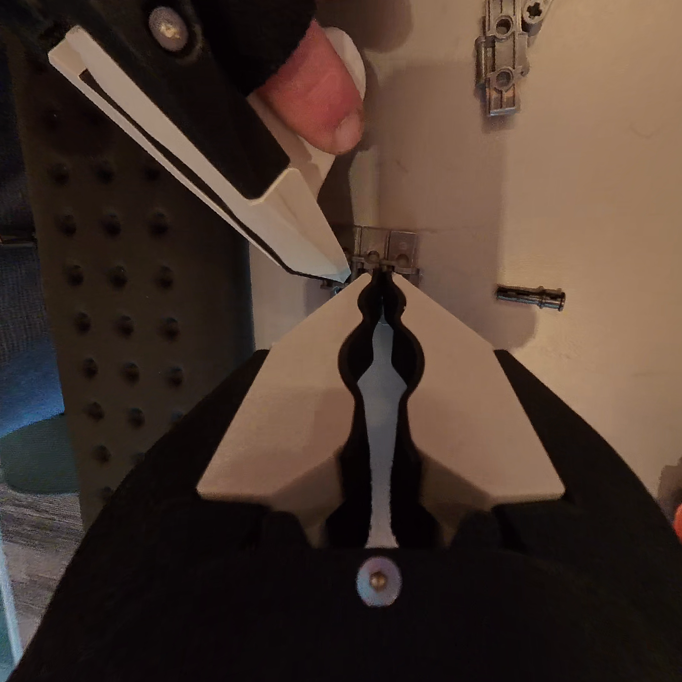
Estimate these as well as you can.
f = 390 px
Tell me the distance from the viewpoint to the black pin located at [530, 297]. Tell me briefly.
About 14 cm.
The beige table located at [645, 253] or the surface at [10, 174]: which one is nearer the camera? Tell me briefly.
The beige table located at [645, 253].
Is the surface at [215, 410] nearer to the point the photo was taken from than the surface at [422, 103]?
yes
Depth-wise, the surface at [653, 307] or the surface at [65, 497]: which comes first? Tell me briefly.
The surface at [653, 307] is the nearer one.
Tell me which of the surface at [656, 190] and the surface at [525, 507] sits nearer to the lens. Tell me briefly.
The surface at [525, 507] is the nearer one.
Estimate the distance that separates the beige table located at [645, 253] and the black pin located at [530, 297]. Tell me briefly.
Around 4 cm, point to point.
